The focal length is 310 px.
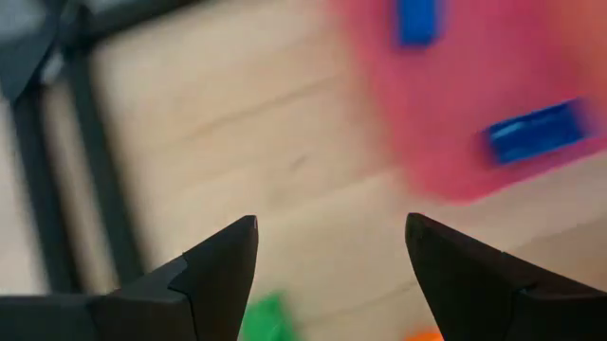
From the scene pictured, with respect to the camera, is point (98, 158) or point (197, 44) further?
point (197, 44)

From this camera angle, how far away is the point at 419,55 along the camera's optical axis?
0.266 meters

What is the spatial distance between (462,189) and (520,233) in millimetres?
57

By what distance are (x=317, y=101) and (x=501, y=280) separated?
22.4 centimetres

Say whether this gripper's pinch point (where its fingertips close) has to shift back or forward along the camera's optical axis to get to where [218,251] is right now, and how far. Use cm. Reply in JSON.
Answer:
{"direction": "back", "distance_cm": 3.6}

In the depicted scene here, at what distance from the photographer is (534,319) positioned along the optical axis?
0.053 metres

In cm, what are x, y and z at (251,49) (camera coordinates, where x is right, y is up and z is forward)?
(-4.9, 11.1, 27.5)

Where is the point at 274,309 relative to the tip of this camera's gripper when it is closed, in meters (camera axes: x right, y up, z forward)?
(-0.033, -0.082, 0.118)

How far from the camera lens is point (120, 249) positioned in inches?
9.41

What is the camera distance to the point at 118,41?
0.281 metres

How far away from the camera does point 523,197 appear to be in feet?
0.816

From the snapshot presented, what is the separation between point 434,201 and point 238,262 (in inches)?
8.29

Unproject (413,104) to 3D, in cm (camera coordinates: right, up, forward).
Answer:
(9.1, 5.9, 26.0)

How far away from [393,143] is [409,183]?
0.036m

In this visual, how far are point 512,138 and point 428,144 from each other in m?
0.060

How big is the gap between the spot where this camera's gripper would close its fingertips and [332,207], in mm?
145

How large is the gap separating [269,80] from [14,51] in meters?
0.219

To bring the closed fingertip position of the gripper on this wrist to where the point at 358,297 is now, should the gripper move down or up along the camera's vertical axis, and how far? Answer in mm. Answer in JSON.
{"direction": "down", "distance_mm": 80}

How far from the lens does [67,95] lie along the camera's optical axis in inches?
10.36

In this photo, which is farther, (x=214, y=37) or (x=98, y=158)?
(x=214, y=37)

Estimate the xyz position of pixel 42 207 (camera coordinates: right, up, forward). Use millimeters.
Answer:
(-214, -28, 246)

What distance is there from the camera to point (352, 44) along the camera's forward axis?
0.271 metres

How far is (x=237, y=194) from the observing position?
0.848 feet

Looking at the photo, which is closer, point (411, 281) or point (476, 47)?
point (411, 281)

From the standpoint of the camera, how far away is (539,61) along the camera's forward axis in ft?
0.864
